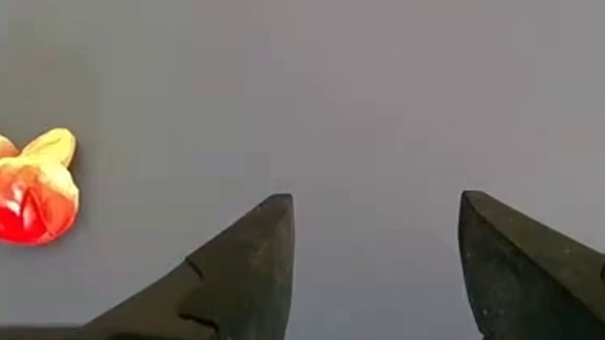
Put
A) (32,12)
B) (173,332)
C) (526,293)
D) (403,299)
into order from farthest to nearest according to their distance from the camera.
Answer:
(32,12) > (403,299) > (526,293) > (173,332)

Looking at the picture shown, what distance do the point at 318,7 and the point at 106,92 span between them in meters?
0.075

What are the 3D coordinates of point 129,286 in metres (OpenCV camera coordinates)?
(-0.049, 0.033, 0.156)

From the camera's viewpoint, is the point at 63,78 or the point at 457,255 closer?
the point at 457,255

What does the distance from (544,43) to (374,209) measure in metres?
0.073

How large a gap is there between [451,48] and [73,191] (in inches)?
4.74

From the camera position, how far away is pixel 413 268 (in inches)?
5.72

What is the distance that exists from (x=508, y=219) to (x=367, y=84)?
82 millimetres

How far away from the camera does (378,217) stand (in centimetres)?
15.1

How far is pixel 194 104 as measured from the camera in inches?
6.69

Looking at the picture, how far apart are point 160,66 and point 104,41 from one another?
0.024 m

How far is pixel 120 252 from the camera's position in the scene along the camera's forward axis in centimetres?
15.9

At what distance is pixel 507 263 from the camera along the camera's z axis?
85mm

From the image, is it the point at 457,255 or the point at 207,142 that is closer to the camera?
the point at 457,255

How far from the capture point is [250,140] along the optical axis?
16.3 cm

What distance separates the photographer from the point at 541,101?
0.501 feet

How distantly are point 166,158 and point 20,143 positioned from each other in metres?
0.050

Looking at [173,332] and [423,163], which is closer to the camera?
[173,332]

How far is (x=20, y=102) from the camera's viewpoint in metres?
0.180

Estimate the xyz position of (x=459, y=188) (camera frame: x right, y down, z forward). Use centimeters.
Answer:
(4.4, 0.5, 14.9)

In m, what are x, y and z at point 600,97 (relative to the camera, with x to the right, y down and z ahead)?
(0.087, -0.021, 0.150)

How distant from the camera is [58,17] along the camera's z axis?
189 mm

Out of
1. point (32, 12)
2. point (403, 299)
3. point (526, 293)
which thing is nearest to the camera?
point (526, 293)
